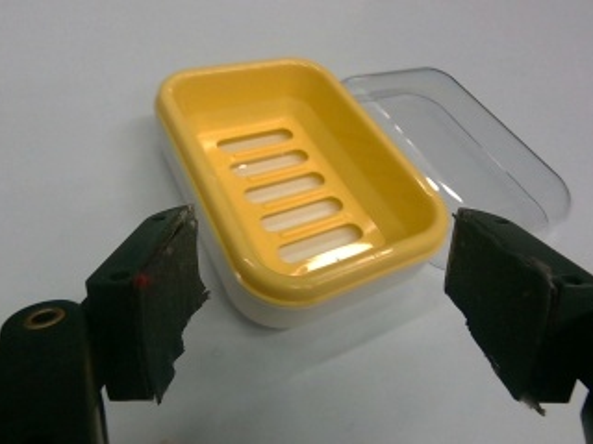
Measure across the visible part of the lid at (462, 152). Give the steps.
Physical span ≈ 15.6 cm
Opposite edges: (376, 72), (547, 231)
Apparent span = sqrt((547 - 376)^2 + (231 - 72)^2) = 233 px
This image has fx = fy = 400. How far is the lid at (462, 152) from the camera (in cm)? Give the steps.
Depth = focal length * physical span / apparent span = 400 * 15.6 / 233 = 26.8 cm
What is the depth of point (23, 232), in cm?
16.7
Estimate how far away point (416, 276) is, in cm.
18.7
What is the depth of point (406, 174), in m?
0.176
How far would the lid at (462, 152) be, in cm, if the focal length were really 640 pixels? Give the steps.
Depth = focal length * physical span / apparent span = 640 * 15.6 / 233 = 42.8 cm
